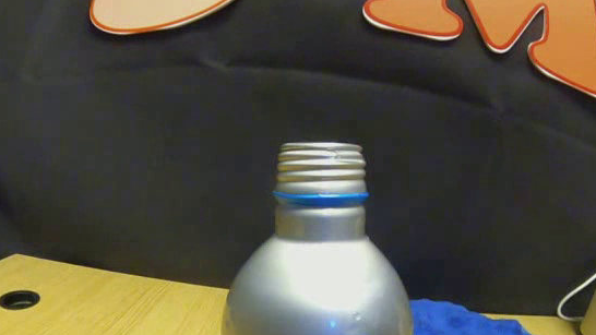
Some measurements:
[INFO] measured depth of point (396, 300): 3.3 inches
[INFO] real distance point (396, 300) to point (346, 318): 0.7 inches
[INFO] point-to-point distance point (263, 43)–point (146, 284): 13.5 inches
